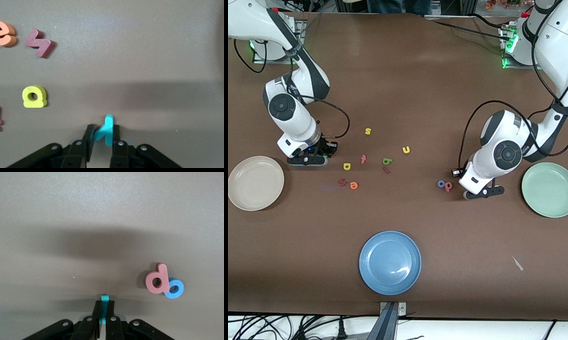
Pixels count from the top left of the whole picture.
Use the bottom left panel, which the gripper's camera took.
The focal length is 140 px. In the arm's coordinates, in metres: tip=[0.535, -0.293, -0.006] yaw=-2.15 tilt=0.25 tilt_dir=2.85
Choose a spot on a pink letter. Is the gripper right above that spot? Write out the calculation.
Pink letter: pixel (157, 282)
Going straight down, the gripper lands at: (104, 308)
Error right in the image ≈ 0.062 m
Error up in the image ≈ 0.032 m
Image right, in the arm's axes = (cos(yaw), sin(yaw)) = (cos(-2.15), sin(-2.15)) = (-0.547, -0.837)
Image up, in the arm's axes = (-sin(yaw), cos(yaw)) = (0.837, -0.547)
Move = error right × image right + error up × image up = 0.062 × (-0.547, -0.837) + 0.032 × (0.837, -0.547) = (-0.007, -0.069) m
New position = tip + move = (0.535, -0.293) + (-0.007, -0.069) = (0.528, -0.362) m
Length of the move = √((-0.007)² + (-0.069)²) = 0.069 m
Lined up (within 0.02 m)? 0.069 ≥ 0.02, so no
